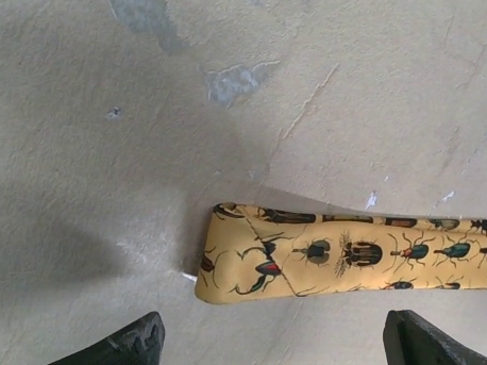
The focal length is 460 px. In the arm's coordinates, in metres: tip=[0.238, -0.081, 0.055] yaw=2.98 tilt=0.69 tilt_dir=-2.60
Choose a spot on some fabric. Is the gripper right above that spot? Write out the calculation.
Fabric: at (275, 252)
Spot straight below the gripper: (244, 286)
Offset right in the picture ≈ 0.014 m
Offset up in the picture ≈ 0.010 m
Picture right, in the arm's axes = (cos(yaw), sin(yaw)) = (cos(2.98), sin(2.98)) = (-0.987, 0.161)
Picture up, in the arm's axes = (-sin(yaw), cos(yaw)) = (-0.161, -0.987)
Move = offset right × picture right + offset up × picture up = 0.014 × (-0.987, 0.161) + 0.010 × (-0.161, -0.987) = (-0.015, -0.008) m
Target = tip + move = (0.238, -0.081) + (-0.015, -0.008) = (0.223, -0.089) m
Distance to move = √((-0.015)² + (-0.008)²) = 0.017 m
Lined up (within 0.02 m)? 0.017 < 0.02, so yes
